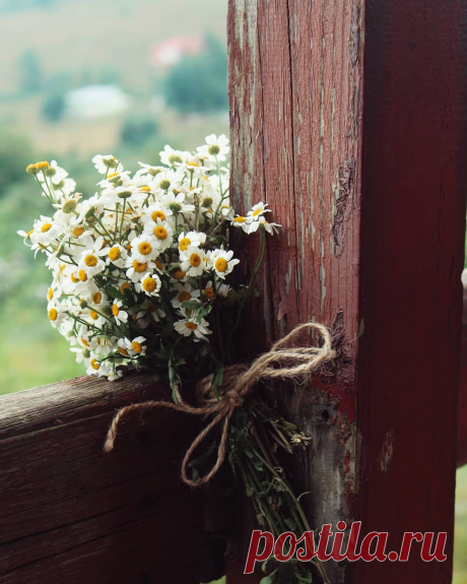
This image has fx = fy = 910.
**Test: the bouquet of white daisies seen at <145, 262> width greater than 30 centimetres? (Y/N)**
N

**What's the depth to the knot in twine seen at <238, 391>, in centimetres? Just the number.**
61.9

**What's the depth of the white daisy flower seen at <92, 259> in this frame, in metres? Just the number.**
0.594

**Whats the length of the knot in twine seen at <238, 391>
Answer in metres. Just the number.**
0.169

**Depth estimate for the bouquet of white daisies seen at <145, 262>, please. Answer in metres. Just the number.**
0.588

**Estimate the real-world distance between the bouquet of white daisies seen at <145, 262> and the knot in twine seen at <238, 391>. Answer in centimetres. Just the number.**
10.9

